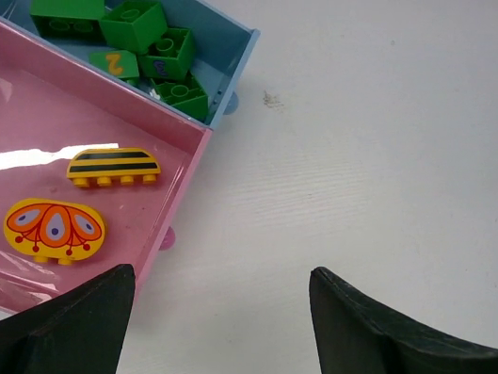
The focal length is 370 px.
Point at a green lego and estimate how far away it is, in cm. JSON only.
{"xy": [68, 18], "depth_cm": 24.2}
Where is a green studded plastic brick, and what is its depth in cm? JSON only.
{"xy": [135, 25], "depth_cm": 23.4}
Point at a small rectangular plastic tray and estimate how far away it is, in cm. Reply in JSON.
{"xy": [20, 107], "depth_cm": 26.6}
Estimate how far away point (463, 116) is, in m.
0.37
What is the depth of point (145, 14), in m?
0.24
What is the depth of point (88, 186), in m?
0.26
